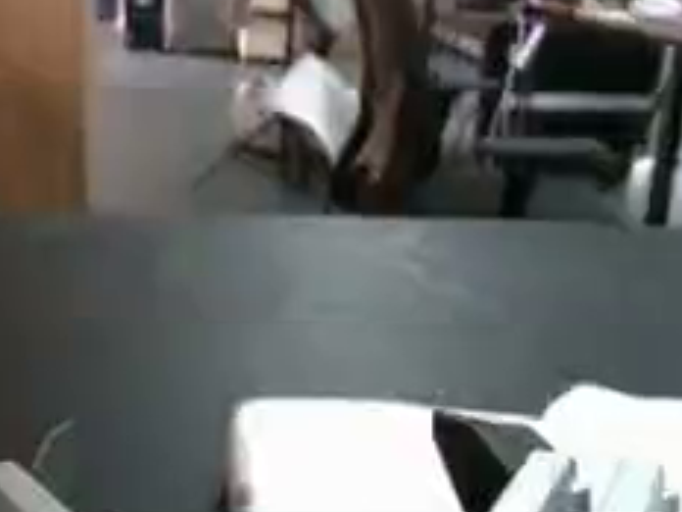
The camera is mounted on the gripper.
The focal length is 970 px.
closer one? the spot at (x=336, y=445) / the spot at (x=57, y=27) The spot at (x=336, y=445), I think.
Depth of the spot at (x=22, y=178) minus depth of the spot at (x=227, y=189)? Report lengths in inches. Estimated -97.6 inches.
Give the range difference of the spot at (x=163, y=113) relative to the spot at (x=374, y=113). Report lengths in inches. Roughly 116.2 inches farther from the camera.
